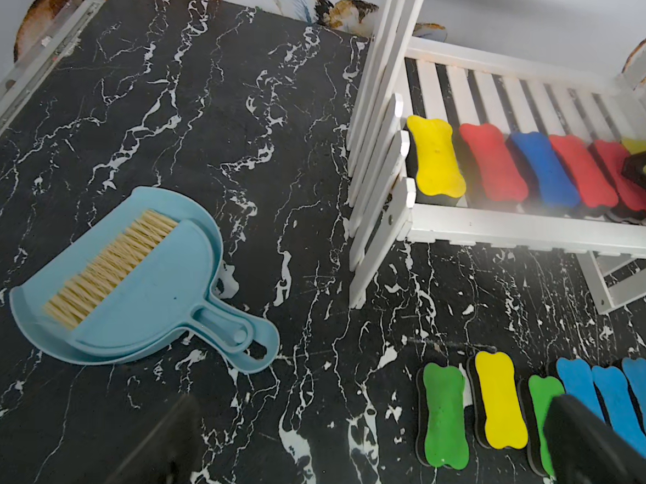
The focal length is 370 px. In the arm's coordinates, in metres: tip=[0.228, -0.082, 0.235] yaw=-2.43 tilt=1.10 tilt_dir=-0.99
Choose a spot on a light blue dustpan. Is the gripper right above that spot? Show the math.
Light blue dustpan: at (161, 304)
Going straight down, the gripper lands at: (297, 459)
Error right in the image ~ -0.120 m
Error up in the image ~ 0.095 m
Image right, in the arm's axes = (cos(yaw), sin(yaw)) = (cos(-2.43), sin(-2.43)) = (-0.757, -0.653)
Image up, in the arm's axes = (-sin(yaw), cos(yaw)) = (0.653, -0.757)
Move = error right * image right + error up * image up = -0.120 * (-0.757, -0.653) + 0.095 * (0.653, -0.757) = (0.153, 0.006) m
New position = tip + move = (0.228, -0.082) + (0.153, 0.006) = (0.381, -0.076) m
Distance to move = sqrt(0.153**2 + 0.006**2) = 0.153 m
Lined up (within 0.02 m)? 0.153 >= 0.02, so no
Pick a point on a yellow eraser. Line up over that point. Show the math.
Yellow eraser: at (439, 178)
Going straight down, the gripper lands at: (297, 459)
Error right in the image ~ 0.066 m
Error up in the image ~ 0.148 m
Image right, in the arm's axes = (cos(yaw), sin(yaw)) = (cos(-2.43), sin(-2.43)) = (-0.757, -0.653)
Image up, in the arm's axes = (-sin(yaw), cos(yaw)) = (0.653, -0.757)
Move = error right * image right + error up * image up = 0.066 * (-0.757, -0.653) + 0.148 * (0.653, -0.757) = (0.047, -0.155) m
New position = tip + move = (0.228, -0.082) + (0.047, -0.155) = (0.275, -0.237) m
Distance to move = sqrt(0.047**2 + (-0.155)**2) = 0.162 m
Lined up to begin with (within 0.02 m)? 0.162 >= 0.02, so no
